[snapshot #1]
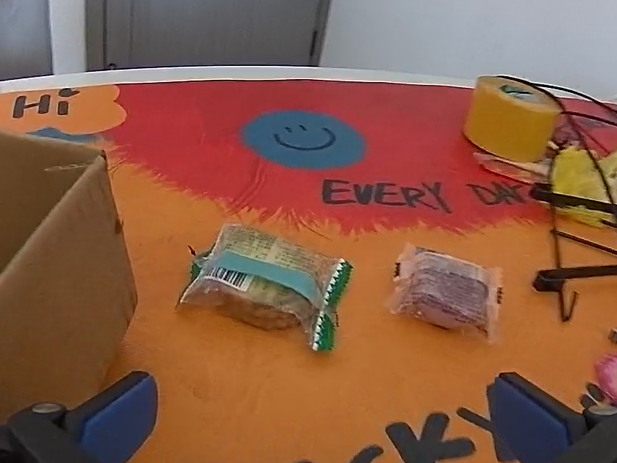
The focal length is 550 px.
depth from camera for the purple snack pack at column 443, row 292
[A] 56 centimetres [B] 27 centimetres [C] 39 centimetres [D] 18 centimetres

[B] 27 centimetres

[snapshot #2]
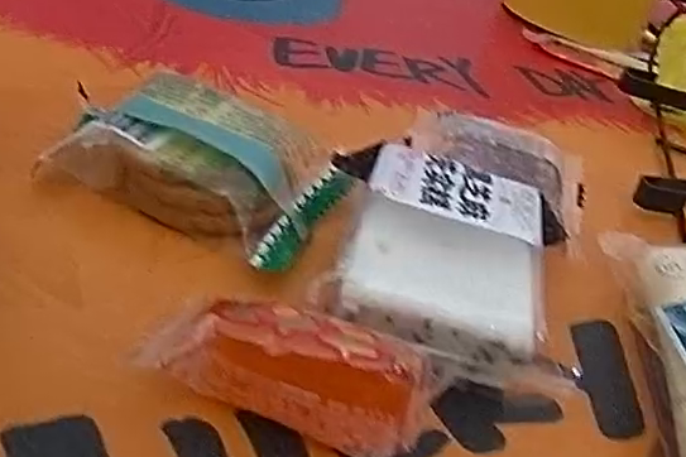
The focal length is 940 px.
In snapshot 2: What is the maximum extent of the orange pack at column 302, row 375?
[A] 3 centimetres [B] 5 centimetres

[B] 5 centimetres

